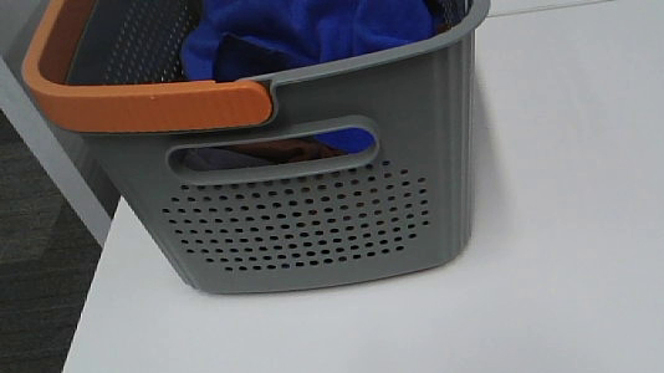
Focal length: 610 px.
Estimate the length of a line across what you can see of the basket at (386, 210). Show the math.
Actual size ≈ 22.3 cm
Opposite edges: (88, 146), (469, 146)
Size in the image = 469 − 88 = 381 px
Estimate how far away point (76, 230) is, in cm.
158.0
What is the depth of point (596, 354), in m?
0.41
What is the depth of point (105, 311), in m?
0.47
